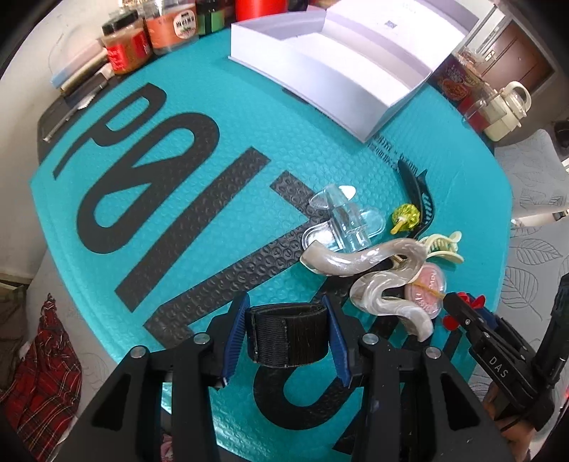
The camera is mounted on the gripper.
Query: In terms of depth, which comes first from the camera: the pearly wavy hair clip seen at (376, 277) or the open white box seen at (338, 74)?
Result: The pearly wavy hair clip is closer to the camera.
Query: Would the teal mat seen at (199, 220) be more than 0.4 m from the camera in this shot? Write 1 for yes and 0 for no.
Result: 0
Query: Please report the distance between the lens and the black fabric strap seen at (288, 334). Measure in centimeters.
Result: That's 9.0 cm.
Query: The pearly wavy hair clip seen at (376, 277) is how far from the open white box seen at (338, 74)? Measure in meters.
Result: Looks like 0.184 m.
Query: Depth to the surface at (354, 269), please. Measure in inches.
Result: The camera is 5.4 in from the surface at (354, 269).
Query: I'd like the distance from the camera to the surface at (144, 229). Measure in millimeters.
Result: Roughly 150 mm.
